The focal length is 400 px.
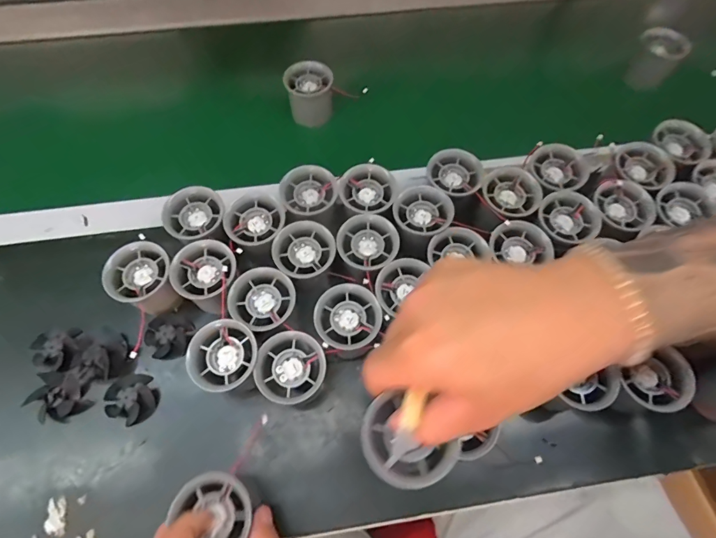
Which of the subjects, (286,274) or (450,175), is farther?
(450,175)

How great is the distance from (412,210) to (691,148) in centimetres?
30.5

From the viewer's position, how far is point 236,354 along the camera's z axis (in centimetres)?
33.2

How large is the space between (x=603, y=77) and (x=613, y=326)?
92.6 cm

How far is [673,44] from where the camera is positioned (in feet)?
1.644

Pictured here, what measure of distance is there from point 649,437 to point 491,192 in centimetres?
25.3

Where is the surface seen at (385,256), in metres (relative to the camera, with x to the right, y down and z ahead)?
(0.025, -0.011, 0.370)

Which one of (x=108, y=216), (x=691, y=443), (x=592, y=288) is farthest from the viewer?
(x=108, y=216)

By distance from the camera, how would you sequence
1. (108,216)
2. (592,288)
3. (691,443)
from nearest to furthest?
(592,288)
(691,443)
(108,216)

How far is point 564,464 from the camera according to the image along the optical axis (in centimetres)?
33.4

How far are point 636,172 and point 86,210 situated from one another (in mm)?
581

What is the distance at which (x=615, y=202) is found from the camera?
0.395 meters

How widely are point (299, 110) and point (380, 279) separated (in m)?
0.262

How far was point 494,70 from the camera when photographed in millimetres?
1048

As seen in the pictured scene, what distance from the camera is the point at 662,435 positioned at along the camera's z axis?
0.337m

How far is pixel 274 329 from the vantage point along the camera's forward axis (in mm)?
336

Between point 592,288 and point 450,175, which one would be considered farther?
point 450,175

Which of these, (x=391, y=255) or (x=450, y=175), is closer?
(x=391, y=255)

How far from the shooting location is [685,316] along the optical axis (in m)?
0.188

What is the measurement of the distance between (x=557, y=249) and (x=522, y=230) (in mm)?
35

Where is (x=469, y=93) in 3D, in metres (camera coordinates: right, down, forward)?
(0.326, -0.513, 1.171)

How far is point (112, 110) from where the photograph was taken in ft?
2.378

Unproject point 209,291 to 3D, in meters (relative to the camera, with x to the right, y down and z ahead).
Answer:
(-0.132, 0.020, 0.354)
